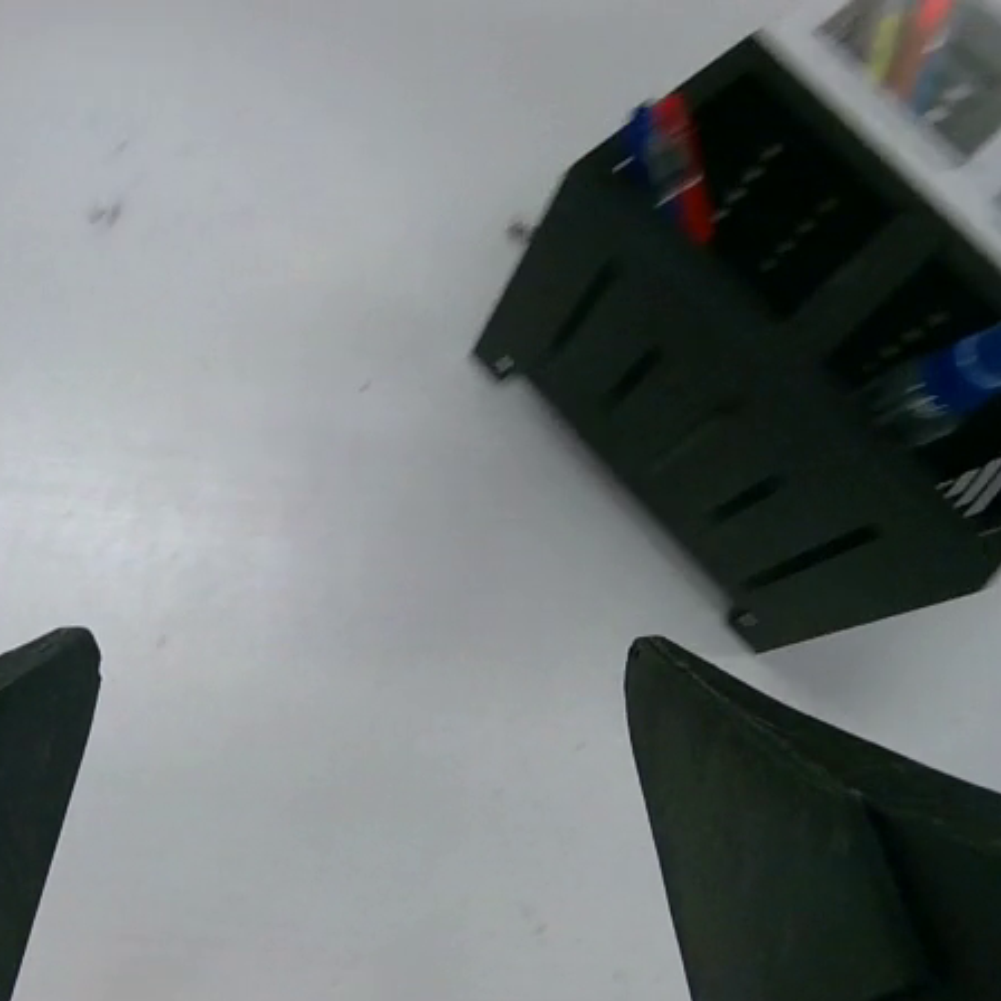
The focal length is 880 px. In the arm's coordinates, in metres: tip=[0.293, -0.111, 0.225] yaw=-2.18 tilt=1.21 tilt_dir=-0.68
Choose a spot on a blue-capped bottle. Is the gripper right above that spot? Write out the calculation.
Blue-capped bottle: at (926, 396)
Where the gripper would land: (272, 759)
Error right in the picture ≈ 0.212 m
Error up in the picture ≈ 0.117 m
Picture right, in the arm's axes = (cos(yaw), sin(yaw)) = (cos(-2.18), sin(-2.18)) = (-0.572, -0.820)
Picture up, in the arm's axes = (-sin(yaw), cos(yaw)) = (0.820, -0.572)
Move = error right · picture right + error up · picture up = 0.212 · (-0.572, -0.820) + 0.117 · (0.820, -0.572) = (-0.025, -0.241) m
New position = tip + move = (0.293, -0.111) + (-0.025, -0.241) = (0.268, -0.352) m
Length of the move = √((-0.025)² + (-0.241)²) = 0.242 m
Lined up (within 0.02 m)? 0.242 ≥ 0.02, so no
